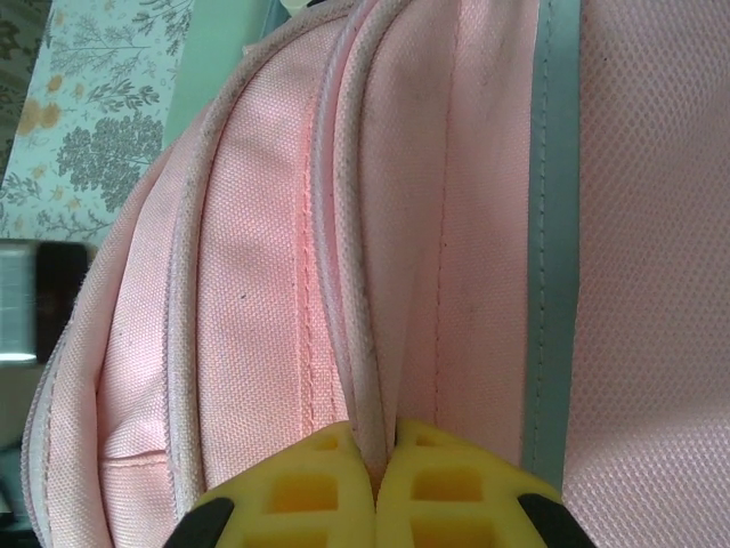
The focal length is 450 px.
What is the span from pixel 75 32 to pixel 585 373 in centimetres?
63.8

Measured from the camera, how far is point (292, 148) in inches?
3.97

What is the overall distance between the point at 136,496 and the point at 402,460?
0.088 meters

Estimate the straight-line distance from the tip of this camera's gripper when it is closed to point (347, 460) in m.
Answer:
0.022

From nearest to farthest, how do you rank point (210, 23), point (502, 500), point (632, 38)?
point (502, 500) < point (632, 38) < point (210, 23)

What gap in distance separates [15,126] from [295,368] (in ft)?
2.150

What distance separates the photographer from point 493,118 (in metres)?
0.094

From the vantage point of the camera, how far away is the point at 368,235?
8.1cm

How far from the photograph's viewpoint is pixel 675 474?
90mm

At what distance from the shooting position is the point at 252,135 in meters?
0.106

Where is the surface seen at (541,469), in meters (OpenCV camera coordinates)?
(0.035, 0.040, 0.089)

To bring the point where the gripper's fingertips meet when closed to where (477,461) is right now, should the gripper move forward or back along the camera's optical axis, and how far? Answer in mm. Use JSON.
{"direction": "back", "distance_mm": 23}

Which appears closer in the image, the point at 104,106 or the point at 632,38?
the point at 632,38

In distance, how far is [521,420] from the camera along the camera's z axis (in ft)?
0.302

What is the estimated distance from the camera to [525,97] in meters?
0.091

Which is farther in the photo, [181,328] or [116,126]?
[116,126]

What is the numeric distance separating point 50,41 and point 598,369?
67.2cm

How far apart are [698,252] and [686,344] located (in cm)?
1.9

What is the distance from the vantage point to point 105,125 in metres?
0.472

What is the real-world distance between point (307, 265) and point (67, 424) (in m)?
0.083

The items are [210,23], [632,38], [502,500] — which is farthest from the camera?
[210,23]

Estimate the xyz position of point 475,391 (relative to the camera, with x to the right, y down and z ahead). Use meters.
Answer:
(0.023, 0.025, 0.094)

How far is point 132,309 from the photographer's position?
12.2 cm

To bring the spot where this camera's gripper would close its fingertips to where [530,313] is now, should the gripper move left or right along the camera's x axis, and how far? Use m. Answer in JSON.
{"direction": "right", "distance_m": 0.032}

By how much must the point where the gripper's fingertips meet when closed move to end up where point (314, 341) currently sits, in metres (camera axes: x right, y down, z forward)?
(-0.013, -0.021, 0.003)

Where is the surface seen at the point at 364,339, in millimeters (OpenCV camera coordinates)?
(-1, 11, 76)
